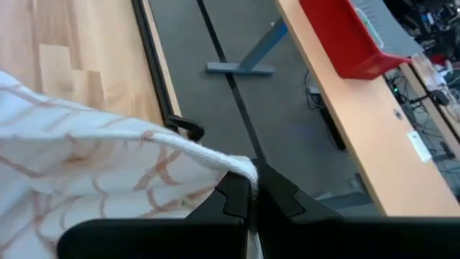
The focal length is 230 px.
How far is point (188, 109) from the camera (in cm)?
166.9
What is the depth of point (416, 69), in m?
1.878
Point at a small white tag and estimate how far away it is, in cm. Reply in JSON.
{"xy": [424, 153], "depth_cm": 142.1}
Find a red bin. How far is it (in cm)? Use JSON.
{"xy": [360, 61], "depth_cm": 114.0}
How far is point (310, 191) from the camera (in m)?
1.966
